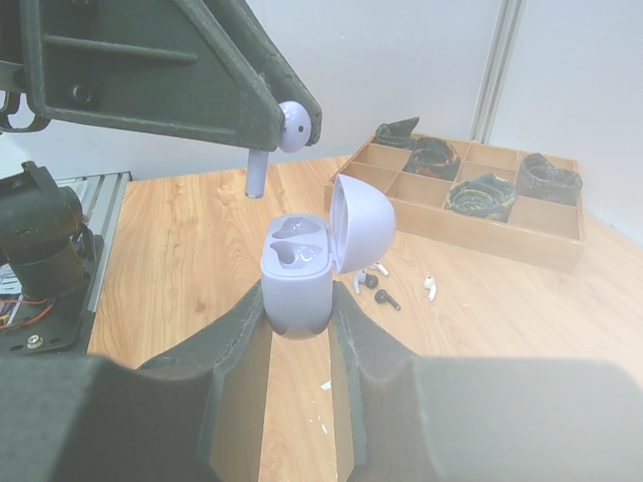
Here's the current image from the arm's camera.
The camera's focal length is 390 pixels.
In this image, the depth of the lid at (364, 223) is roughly 10.3 centimetres.
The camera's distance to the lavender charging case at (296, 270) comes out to 10.5 centimetres.
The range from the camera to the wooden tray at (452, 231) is 53.0 centimetres.
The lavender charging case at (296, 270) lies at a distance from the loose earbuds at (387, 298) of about 36.1 centimetres.
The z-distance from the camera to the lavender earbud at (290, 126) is 11.9 centimetres.
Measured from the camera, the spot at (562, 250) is 47.8 centimetres away.
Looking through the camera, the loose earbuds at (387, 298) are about 45.0 centimetres away.
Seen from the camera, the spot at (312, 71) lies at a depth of 69.2 centimetres.
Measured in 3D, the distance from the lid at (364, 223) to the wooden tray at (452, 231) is 46.0 centimetres.
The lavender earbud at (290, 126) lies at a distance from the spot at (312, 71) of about 63.0 centimetres.
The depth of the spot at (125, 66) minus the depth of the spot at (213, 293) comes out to -34.0 centimetres.
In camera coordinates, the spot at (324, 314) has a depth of 11.2 centimetres.
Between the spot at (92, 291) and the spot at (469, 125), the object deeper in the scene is the spot at (469, 125).
